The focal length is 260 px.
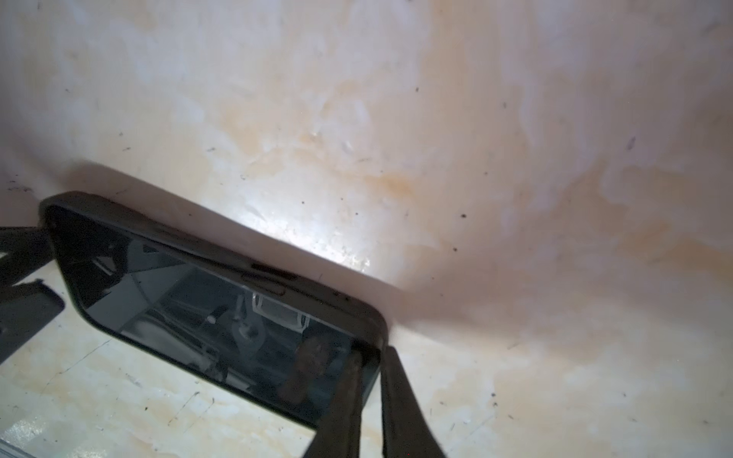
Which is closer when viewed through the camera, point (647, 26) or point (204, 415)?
point (647, 26)

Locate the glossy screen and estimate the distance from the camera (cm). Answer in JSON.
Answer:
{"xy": [190, 300], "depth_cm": 11.4}

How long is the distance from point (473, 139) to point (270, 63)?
0.067 metres

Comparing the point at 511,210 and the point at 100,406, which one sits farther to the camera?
the point at 100,406

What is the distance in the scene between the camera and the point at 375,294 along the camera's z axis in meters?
0.105

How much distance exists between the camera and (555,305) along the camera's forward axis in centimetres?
9.2

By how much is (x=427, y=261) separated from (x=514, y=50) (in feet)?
0.212

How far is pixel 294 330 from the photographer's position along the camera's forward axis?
10.8 centimetres

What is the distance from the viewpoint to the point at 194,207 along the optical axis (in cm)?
10.5

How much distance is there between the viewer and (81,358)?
0.534 ft

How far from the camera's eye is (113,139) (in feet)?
0.329

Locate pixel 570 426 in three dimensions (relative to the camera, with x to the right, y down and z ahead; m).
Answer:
(0.086, 0.082, 0.111)

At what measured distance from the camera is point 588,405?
105 millimetres

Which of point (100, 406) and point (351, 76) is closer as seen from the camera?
point (351, 76)

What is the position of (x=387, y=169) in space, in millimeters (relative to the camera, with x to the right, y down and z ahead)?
(5, -17, 85)

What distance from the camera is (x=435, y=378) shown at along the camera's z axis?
115mm

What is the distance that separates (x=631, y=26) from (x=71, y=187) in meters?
0.205

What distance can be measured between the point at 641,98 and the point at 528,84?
0.028 m
